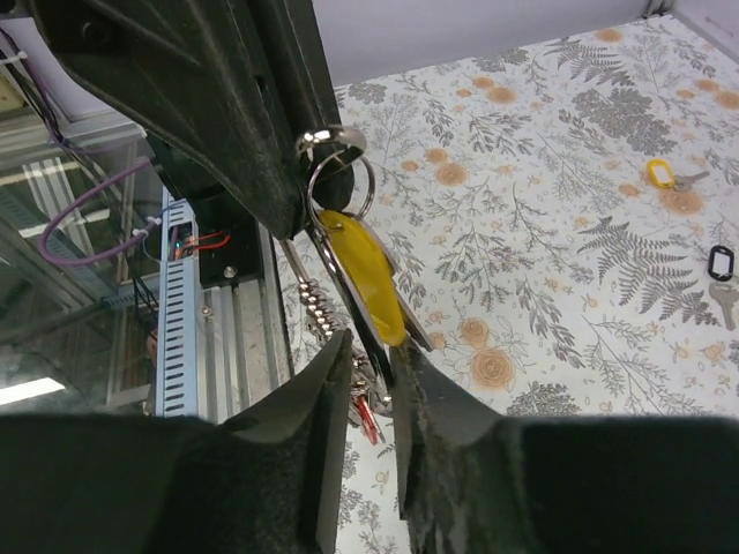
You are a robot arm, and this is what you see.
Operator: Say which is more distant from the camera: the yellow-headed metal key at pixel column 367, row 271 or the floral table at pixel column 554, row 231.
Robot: floral table
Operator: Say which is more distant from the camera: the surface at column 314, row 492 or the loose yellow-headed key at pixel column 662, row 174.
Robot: loose yellow-headed key at pixel column 662, row 174
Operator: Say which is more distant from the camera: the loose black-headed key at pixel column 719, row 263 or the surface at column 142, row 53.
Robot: loose black-headed key at pixel column 719, row 263
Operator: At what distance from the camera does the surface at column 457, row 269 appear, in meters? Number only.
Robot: 0.488
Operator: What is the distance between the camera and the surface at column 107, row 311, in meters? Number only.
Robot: 0.507
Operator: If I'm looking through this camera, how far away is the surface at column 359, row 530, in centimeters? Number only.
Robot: 35.5
